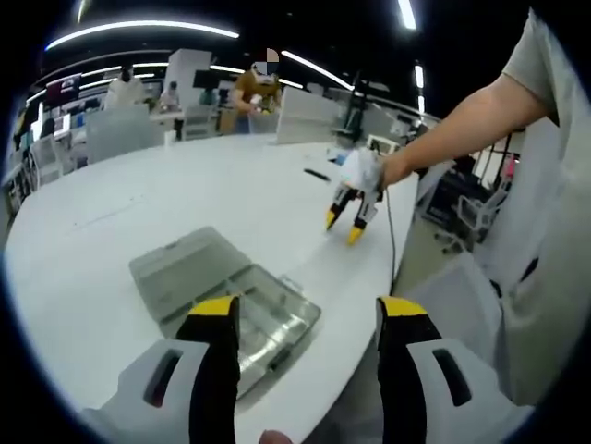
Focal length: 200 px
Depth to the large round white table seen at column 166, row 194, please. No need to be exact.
44 cm
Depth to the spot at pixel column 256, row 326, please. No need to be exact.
23 cm
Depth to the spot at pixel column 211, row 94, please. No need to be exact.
286 cm
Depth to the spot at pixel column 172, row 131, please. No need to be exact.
78 cm
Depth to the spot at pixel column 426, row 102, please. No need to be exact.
357 cm
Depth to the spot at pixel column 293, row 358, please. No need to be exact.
20 cm
